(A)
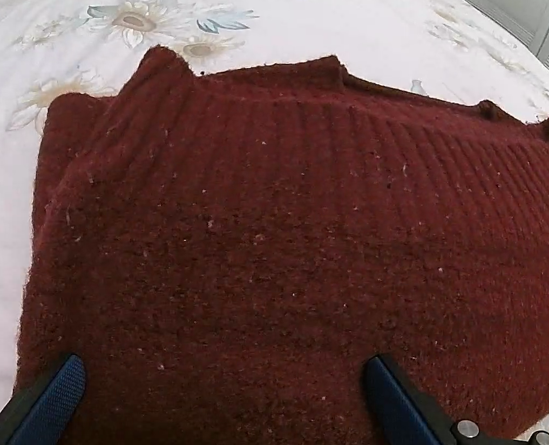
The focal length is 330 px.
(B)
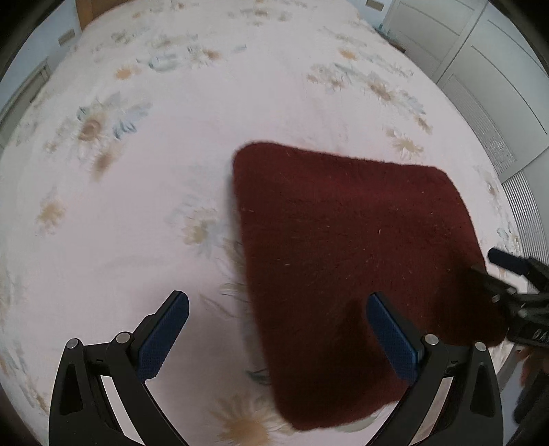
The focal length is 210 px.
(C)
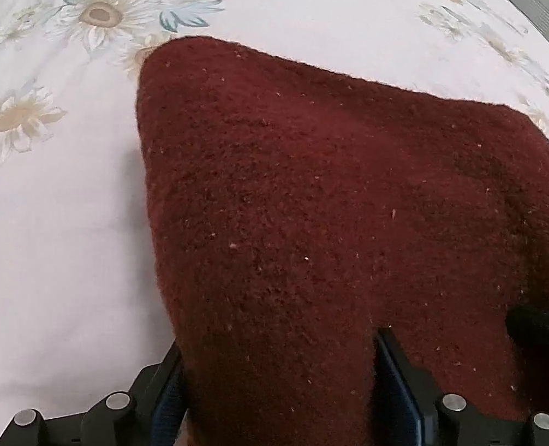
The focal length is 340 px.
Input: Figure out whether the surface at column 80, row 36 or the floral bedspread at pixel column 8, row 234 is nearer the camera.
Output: The floral bedspread at pixel column 8, row 234
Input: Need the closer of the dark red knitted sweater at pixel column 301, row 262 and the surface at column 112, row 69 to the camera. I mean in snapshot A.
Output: The dark red knitted sweater at pixel column 301, row 262
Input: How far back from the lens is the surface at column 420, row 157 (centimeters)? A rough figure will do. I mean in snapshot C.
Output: 15 cm
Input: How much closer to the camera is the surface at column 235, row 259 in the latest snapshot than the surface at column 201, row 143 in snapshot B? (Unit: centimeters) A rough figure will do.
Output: 14 cm
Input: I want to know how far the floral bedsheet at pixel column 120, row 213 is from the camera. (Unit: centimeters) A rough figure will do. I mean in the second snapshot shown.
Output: 19 cm
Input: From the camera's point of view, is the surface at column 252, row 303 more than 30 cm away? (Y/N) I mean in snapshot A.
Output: N
